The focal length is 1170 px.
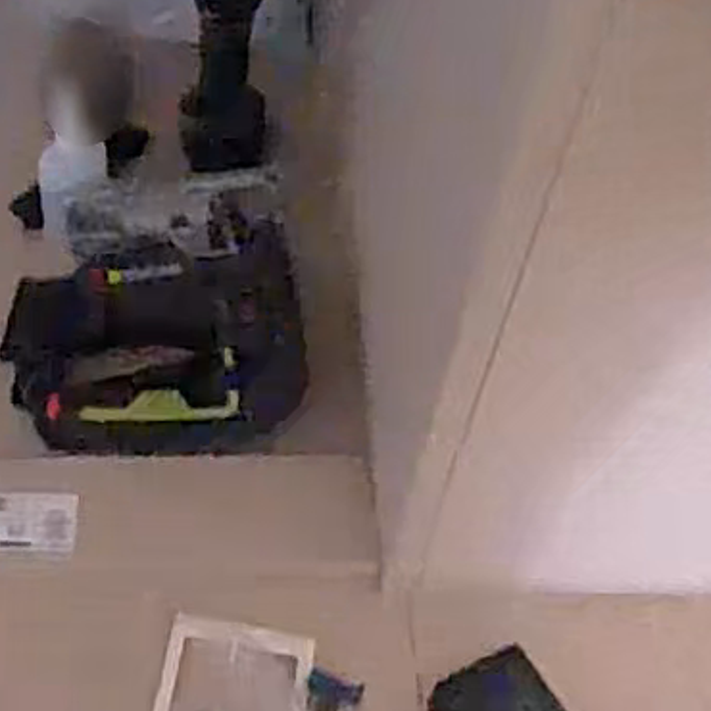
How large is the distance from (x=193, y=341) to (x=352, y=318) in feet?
0.39

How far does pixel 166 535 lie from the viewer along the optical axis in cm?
75.1

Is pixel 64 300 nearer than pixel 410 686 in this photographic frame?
No

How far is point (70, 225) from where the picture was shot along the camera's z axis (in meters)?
0.88

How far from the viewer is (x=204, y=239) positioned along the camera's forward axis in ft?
2.78

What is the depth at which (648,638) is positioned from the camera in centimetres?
75.5

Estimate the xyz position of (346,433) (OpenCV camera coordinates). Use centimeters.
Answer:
(-0.8, 5.2, 79.6)

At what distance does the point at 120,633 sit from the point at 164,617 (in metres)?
0.03

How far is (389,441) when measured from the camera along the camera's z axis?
2.593 ft

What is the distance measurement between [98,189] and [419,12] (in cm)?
34.2

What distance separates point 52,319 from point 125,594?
0.20 metres

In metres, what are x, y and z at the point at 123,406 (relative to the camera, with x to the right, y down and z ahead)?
(-0.156, 0.034, 0.770)

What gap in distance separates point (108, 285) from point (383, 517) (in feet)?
0.82

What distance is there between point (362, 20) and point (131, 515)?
1.739 ft

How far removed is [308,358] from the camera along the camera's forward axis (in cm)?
82.6

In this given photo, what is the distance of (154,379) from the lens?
782 mm

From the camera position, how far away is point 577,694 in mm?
720

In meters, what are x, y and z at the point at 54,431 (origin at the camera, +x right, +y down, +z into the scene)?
(-0.201, 0.051, 0.759)

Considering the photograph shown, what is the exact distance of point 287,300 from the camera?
835 millimetres
